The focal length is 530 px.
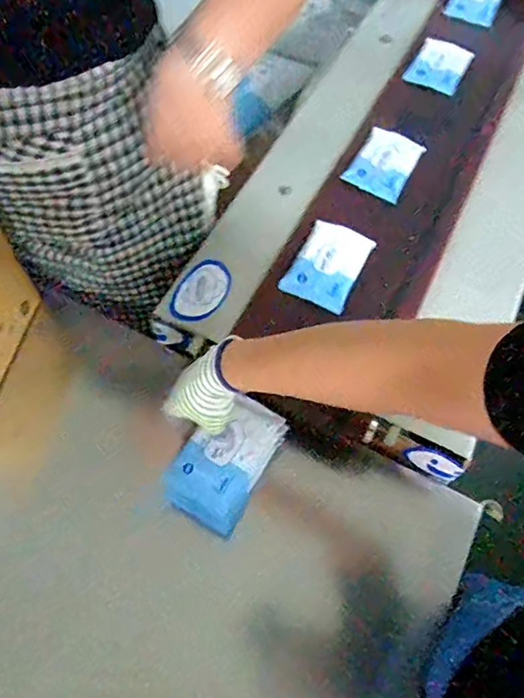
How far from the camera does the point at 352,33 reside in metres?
1.488

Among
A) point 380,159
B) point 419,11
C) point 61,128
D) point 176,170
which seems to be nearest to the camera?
point 61,128

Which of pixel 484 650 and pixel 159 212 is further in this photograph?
pixel 159 212

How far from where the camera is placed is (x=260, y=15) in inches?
21.94

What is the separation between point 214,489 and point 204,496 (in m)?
0.014

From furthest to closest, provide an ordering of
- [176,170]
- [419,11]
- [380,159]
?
[419,11] > [380,159] > [176,170]

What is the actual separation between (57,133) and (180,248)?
0.242 meters

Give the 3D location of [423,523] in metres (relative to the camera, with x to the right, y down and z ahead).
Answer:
(0.268, 0.290, 0.876)

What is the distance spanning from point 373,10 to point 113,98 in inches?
43.89

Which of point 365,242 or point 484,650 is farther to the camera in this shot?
point 365,242

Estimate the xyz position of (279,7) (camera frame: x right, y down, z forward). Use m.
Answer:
(0.019, -0.362, 0.559)

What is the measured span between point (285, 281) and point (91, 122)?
1.019 ft

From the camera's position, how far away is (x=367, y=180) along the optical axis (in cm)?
86.4

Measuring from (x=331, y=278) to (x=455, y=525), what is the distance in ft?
1.496

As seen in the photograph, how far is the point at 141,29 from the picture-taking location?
637mm

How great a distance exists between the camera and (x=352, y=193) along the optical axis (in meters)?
0.876

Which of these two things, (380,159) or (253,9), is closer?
(253,9)

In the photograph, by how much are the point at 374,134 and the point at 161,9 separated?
43.4cm

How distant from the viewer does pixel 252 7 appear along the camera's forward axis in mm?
553

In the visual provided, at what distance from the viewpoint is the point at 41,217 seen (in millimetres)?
692

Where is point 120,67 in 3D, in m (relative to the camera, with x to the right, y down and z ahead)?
(-0.158, -0.313, 0.588)

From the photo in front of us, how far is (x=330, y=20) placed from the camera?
1503 mm

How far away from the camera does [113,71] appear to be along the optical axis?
0.585 meters
